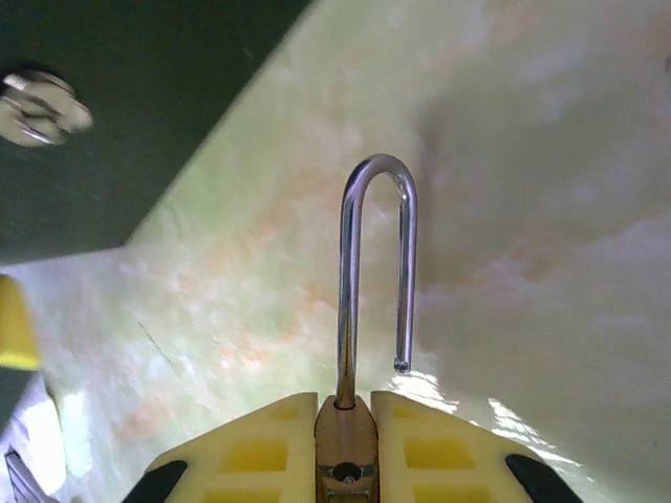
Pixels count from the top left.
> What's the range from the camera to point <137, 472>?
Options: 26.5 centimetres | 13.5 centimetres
26.5 centimetres
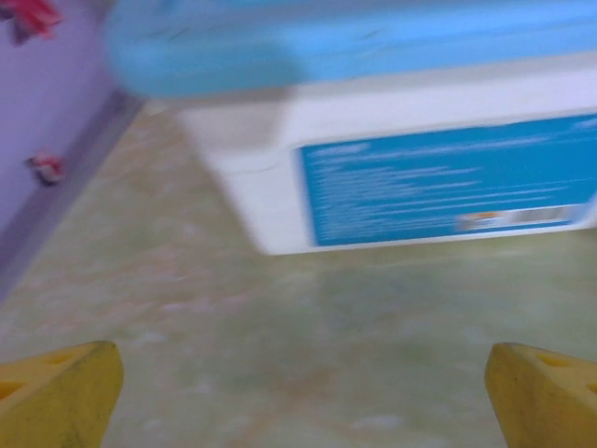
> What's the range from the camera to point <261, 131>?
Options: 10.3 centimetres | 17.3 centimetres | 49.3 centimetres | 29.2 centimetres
17.3 centimetres
